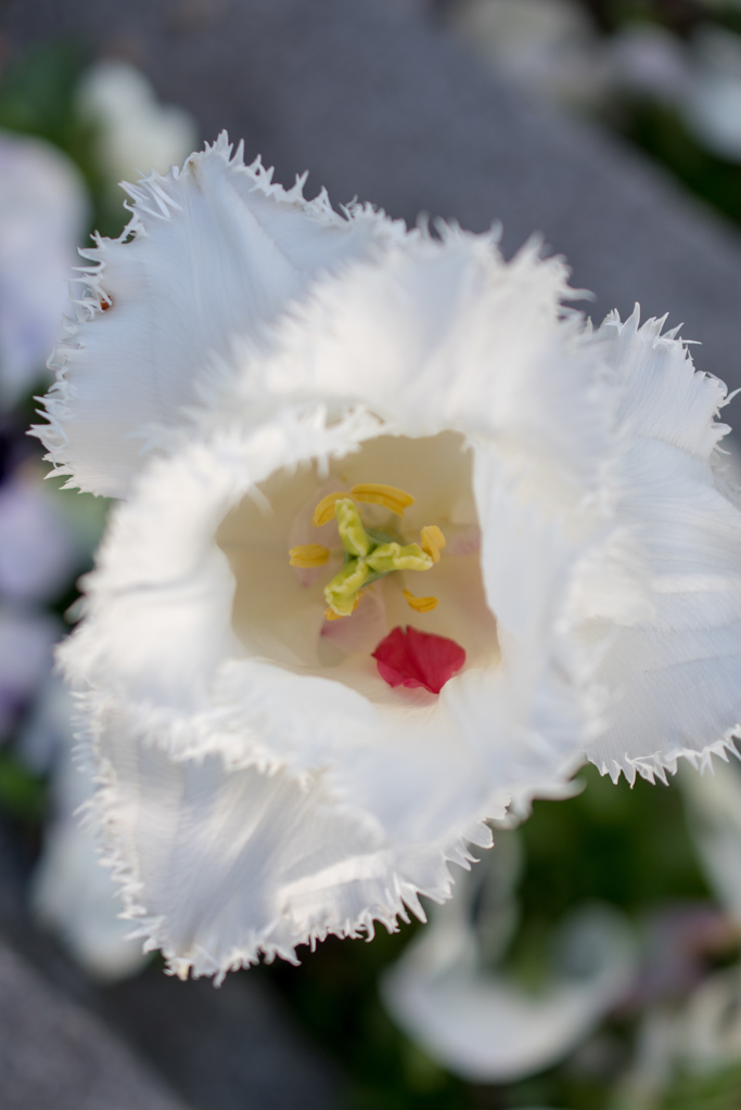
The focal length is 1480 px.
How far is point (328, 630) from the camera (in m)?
0.218
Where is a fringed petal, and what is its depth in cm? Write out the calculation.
Pixel: (245, 859)
Opposite edges: (96, 815), (446, 898)
Span in pixels = √((446 - 96)² + (898 - 815)²) = 360 px
Actual span ≈ 4.6 cm
Distance = focal length × actual span / span in pixels = 1480 × 4.6 / 360 = 18.9 cm
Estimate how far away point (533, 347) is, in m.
0.169
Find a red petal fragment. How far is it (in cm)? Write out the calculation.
Pixel: (418, 658)
Opposite edges: (372, 654), (463, 662)
Span in pixels = √((463 - 372)² + (662 - 654)²) = 91 px
Actual span ≈ 1.3 cm
Distance = focal length × actual span / span in pixels = 1480 × 1.3 / 91 = 21.1 cm
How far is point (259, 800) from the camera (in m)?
0.192
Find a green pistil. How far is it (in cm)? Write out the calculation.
Pixel: (367, 558)
Opposite edges: (329, 605), (386, 533)
Span in pixels = √((386 - 329)² + (605 - 533)²) = 92 px
Actual span ≈ 1.3 cm
Distance = focal length × actual span / span in pixels = 1480 × 1.3 / 92 = 20.9 cm
